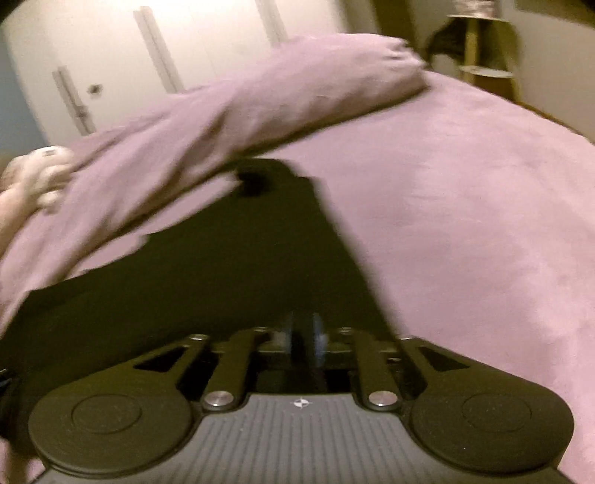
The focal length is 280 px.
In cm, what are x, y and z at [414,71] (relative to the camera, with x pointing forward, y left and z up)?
(43.3, -22.9, 36.3)

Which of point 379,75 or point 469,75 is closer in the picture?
point 379,75

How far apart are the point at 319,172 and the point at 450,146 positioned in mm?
183

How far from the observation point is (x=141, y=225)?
461 mm

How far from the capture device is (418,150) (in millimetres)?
321

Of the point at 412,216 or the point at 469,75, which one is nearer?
the point at 412,216

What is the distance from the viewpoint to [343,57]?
0.420 m

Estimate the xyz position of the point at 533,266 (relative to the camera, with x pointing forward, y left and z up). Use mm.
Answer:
(159, -183, -11)

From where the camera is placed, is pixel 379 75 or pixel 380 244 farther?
pixel 379 75

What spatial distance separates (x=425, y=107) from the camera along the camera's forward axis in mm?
417

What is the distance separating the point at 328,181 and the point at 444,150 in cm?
16.0

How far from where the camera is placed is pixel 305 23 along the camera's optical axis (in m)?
1.411

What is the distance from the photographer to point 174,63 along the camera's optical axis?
1420mm

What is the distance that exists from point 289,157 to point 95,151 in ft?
2.285

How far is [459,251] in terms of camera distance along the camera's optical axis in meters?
0.199

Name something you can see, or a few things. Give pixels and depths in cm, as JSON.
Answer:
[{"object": "small shelf", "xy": [483, 71], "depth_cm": 125.7}]

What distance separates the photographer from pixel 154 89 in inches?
58.91

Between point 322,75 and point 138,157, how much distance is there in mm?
381
